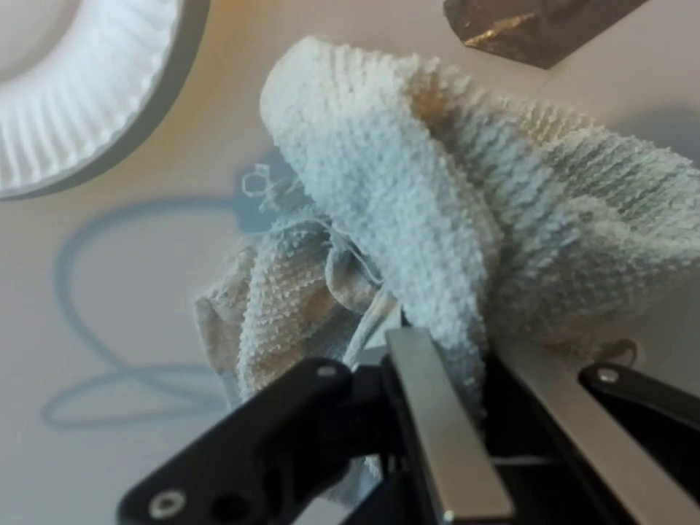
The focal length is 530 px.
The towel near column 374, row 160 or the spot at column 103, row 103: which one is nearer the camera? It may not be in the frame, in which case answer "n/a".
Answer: the towel near column 374, row 160
